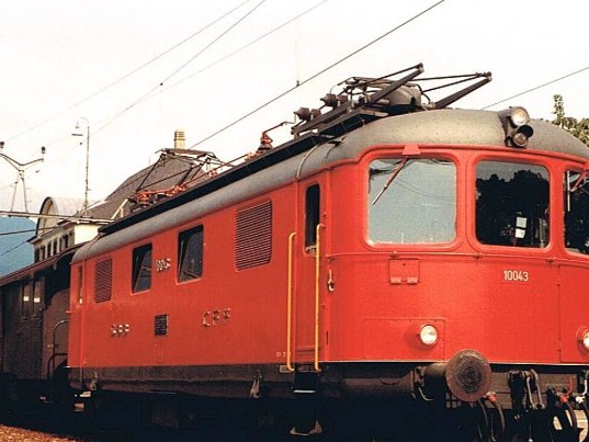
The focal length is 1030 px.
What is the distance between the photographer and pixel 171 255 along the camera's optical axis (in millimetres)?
13566

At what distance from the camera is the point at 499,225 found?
9.59 meters

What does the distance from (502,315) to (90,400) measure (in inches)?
419

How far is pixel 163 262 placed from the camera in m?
13.8

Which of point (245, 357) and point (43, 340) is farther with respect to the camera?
point (43, 340)

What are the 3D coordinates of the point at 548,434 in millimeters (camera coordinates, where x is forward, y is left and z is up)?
(9468, -2366, -1990)

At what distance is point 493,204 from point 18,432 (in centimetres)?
1405

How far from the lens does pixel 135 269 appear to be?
1504cm

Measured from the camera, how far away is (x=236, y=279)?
37.9ft

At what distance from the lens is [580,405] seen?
9458mm

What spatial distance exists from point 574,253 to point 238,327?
12.4ft

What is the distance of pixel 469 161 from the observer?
31.2ft

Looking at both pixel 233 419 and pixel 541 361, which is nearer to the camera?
pixel 541 361

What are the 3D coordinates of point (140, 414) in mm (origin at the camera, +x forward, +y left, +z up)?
(15753, 2330, -2933)

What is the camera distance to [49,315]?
20133 millimetres

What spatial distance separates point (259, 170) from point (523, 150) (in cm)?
336

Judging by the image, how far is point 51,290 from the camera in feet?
67.0

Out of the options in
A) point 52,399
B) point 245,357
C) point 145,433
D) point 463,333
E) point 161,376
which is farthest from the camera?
point 52,399

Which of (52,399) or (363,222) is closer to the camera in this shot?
(363,222)

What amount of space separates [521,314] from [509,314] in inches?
5.4

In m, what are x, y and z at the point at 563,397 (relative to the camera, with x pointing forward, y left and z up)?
(9.18, -2.42, -1.59)

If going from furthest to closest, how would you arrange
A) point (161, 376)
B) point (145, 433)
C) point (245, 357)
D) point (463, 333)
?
point (145, 433) > point (161, 376) > point (245, 357) > point (463, 333)

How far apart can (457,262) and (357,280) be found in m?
0.93
